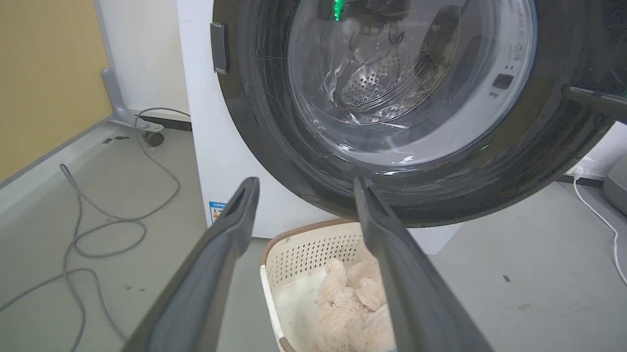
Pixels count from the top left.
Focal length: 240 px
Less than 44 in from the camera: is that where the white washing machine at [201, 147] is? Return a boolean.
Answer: true
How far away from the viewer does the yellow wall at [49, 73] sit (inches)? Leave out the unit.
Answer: 25.1
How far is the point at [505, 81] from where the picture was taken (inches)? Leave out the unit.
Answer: 15.0
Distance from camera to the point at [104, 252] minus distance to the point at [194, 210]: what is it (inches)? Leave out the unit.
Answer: -5.6
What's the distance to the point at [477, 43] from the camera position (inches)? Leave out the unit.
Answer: 14.0
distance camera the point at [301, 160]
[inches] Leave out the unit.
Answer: 16.9
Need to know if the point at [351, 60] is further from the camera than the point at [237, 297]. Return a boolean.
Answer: false
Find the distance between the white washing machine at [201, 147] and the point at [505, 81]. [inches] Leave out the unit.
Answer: 21.4
